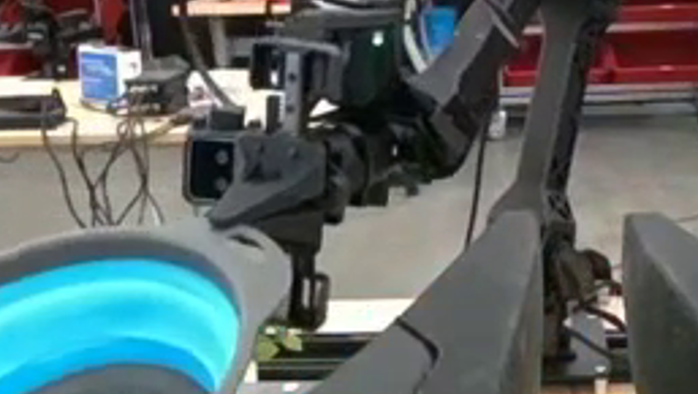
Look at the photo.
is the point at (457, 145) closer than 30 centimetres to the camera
No
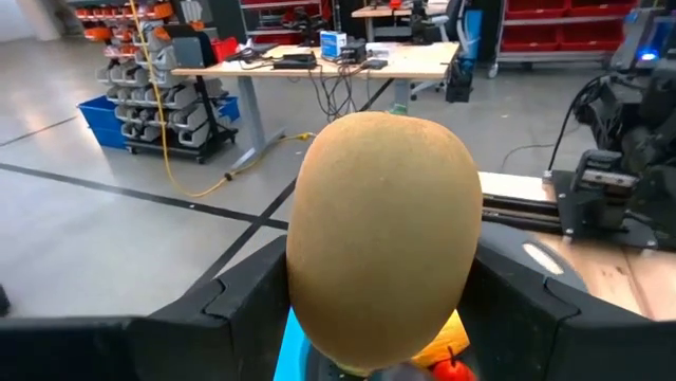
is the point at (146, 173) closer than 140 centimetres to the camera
No
